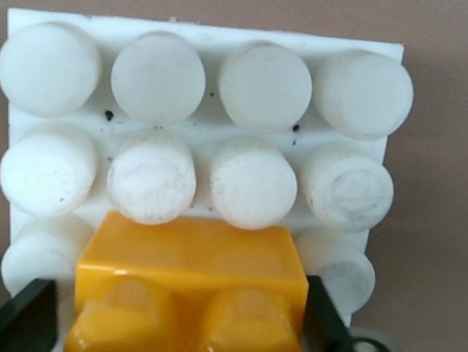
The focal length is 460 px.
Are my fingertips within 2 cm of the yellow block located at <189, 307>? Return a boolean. False
